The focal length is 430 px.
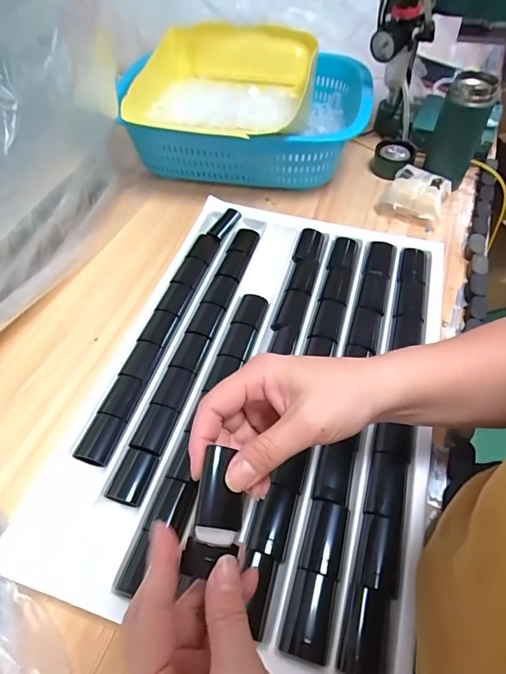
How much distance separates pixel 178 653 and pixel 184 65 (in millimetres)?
827

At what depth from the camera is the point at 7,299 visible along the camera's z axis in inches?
18.39

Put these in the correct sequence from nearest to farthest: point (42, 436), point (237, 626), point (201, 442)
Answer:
1. point (237, 626)
2. point (201, 442)
3. point (42, 436)

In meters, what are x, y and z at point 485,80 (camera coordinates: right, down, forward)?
(0.313, -0.344, 0.574)

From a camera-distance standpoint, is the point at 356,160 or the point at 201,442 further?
the point at 356,160

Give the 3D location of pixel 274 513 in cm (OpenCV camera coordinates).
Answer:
(1.8, 15.2, 36.9)

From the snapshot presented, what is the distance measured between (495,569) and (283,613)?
19.7 centimetres

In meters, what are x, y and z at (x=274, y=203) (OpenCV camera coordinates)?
(0.033, -0.204, 0.652)

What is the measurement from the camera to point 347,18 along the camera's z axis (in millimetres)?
679

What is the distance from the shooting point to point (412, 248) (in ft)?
1.849

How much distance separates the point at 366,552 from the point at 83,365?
13.79 inches

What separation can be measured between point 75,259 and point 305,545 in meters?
0.431

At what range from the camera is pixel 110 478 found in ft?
1.311

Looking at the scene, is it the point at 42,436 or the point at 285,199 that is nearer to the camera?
the point at 42,436

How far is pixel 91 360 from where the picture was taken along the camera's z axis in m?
0.495

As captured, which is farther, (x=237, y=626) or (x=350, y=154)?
(x=350, y=154)

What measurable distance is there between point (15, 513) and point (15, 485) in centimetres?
3.0

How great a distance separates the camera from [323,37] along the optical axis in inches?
29.23

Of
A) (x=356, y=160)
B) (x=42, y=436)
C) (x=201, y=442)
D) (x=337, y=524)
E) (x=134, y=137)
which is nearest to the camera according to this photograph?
(x=201, y=442)

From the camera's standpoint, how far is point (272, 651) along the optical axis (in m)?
0.315

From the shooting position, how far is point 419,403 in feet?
0.966

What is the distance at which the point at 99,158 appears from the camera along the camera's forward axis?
61.3 cm

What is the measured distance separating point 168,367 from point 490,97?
1.747ft
